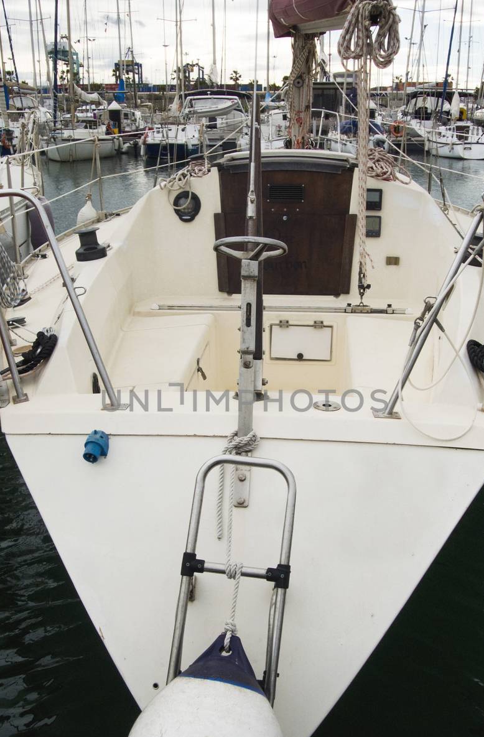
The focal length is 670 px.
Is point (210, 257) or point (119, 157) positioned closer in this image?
point (210, 257)

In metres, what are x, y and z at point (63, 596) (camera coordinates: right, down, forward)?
(-0.93, 1.19, 3.41)

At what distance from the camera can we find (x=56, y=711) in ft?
8.78

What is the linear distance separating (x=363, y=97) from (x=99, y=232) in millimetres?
2871

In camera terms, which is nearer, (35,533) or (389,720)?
(389,720)

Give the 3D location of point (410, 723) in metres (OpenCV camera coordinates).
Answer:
(0.67, 1.41, 2.59)

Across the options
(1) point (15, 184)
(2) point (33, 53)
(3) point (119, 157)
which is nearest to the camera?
(1) point (15, 184)

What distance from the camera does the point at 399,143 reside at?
25.0 metres

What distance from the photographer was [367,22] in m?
3.48

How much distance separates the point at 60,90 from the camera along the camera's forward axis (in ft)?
104

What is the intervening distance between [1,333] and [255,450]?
1.10 m

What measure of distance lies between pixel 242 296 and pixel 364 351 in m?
2.07

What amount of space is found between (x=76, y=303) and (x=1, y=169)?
20.7ft

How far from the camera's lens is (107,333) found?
3998mm

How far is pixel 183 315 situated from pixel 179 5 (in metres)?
11.6

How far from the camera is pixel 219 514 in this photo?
2246mm

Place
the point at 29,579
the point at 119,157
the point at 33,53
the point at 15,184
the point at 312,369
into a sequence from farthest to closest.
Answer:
the point at 119,157 → the point at 33,53 → the point at 15,184 → the point at 312,369 → the point at 29,579

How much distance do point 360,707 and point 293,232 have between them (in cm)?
324

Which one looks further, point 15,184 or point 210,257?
point 15,184

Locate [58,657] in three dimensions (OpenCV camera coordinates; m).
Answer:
(-0.84, 1.32, 2.99)

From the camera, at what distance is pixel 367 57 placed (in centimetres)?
353

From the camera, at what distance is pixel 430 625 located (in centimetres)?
318

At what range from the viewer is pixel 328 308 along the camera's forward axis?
4.71 meters
